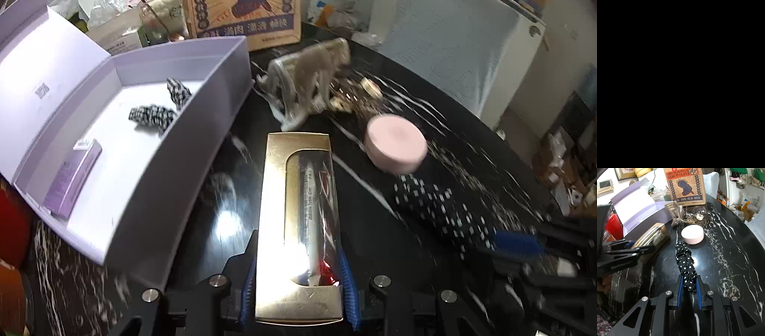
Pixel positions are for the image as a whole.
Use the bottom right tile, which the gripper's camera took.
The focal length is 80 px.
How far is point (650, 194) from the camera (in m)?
0.44
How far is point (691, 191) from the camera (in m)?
0.26
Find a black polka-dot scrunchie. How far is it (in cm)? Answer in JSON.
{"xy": [685, 262], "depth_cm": 12.4}
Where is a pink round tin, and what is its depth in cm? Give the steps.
Location: (692, 234)
Edges: (683, 238), (703, 230)
Apparent span = √((703 − 683)² + (238 − 230)²) = 22 px
Real span ≈ 4.7 cm
Depth = focal length × real span / apparent span = 80 × 4.7 / 22 = 17.1 cm
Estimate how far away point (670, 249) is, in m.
0.18
